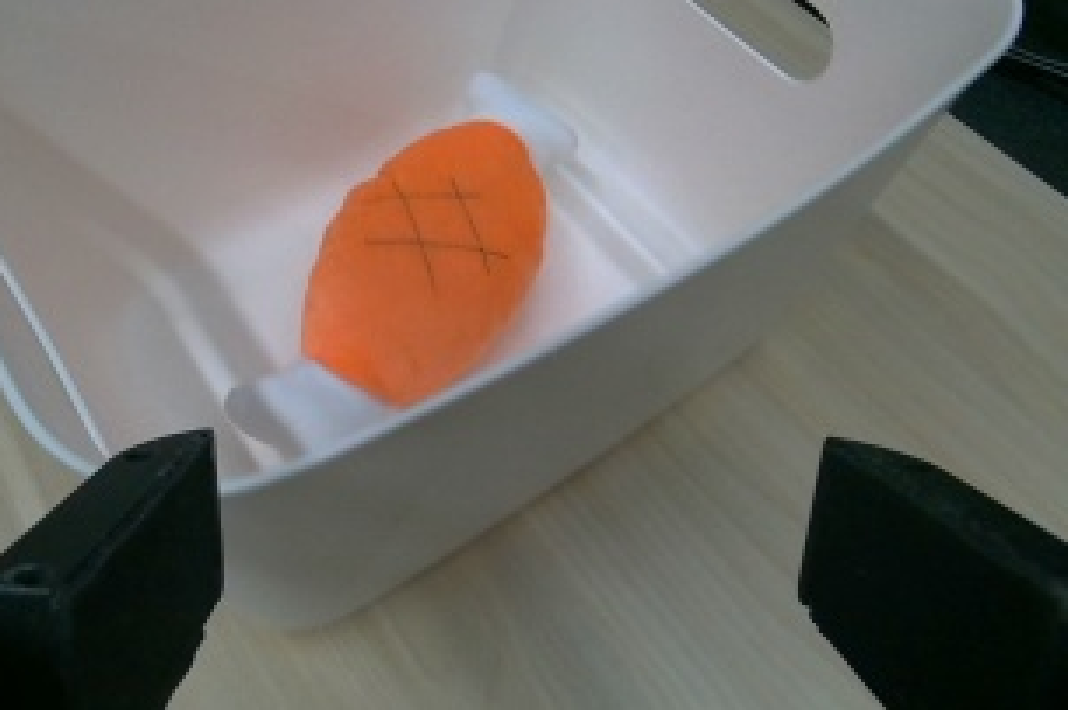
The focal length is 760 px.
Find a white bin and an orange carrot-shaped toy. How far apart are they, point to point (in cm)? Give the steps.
White bin: at (131, 141), depth: about 26.7 cm
Orange carrot-shaped toy: at (435, 236), depth: about 26.8 cm
Difference across the image: about 11.2 cm
Depth difference = 26.8 - 26.7 = 0.1 cm
Total distance = sqrt(difference across the image^2 + depth difference^2) = sqrt(11.2^2 + 0.1^2) = 11.2 cm
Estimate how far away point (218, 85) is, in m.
0.273
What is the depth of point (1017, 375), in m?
0.317
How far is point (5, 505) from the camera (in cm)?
27.4
